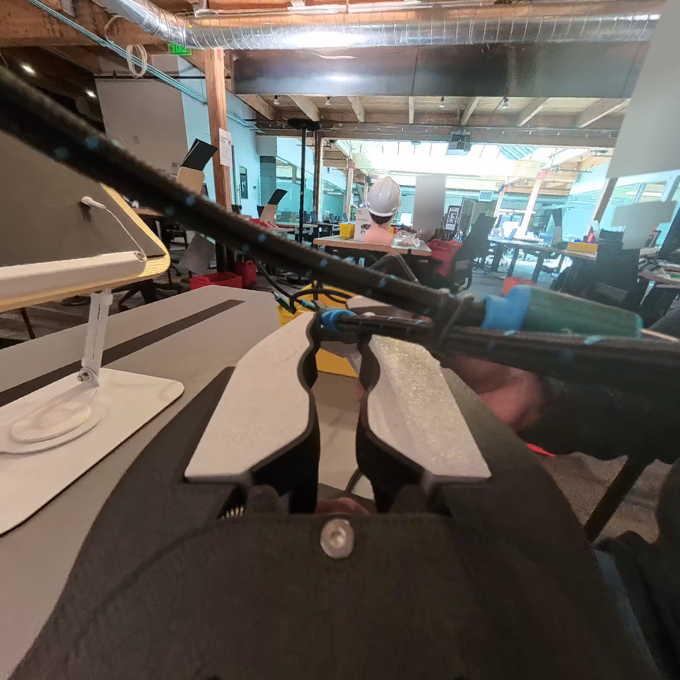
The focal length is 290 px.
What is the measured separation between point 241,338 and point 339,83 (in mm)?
4520

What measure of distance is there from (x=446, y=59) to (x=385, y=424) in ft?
15.617

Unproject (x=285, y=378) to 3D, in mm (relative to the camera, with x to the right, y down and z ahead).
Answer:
(-17, 12, 89)

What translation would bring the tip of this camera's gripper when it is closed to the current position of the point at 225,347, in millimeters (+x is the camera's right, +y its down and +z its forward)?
(-210, 24, 378)

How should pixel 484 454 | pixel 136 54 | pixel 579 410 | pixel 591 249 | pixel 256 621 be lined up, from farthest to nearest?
pixel 136 54
pixel 591 249
pixel 579 410
pixel 484 454
pixel 256 621

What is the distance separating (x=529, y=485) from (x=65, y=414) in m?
0.433

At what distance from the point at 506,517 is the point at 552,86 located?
194.53 inches

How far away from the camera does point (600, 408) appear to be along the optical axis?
268mm

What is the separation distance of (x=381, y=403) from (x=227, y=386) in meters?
0.046

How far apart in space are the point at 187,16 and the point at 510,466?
5.246 m

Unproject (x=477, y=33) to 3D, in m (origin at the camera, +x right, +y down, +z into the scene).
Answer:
(1.349, -3.002, 2.798)

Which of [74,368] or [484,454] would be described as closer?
[484,454]

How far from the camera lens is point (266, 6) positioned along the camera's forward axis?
3412 mm

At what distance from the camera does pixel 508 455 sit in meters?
0.066

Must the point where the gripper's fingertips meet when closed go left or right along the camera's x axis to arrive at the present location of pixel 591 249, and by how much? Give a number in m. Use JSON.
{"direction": "right", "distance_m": 2.852}

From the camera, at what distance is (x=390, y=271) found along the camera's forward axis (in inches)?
11.63

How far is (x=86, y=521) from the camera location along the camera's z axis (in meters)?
0.225

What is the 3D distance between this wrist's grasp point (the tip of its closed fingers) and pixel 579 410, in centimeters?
26.3

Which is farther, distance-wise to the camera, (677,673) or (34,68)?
(34,68)

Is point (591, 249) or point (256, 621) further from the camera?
point (591, 249)

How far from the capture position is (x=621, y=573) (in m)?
0.248

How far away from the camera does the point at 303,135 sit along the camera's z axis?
346.1cm

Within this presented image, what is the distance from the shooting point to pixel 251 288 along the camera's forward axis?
3636 mm

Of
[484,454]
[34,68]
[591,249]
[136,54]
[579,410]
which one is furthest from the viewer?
[34,68]

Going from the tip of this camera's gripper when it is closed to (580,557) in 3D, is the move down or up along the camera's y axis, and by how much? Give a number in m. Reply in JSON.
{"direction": "down", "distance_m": 0.048}

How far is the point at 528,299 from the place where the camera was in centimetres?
6.1

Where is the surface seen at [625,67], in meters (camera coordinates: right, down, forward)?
(3.034, -2.895, 3.030)
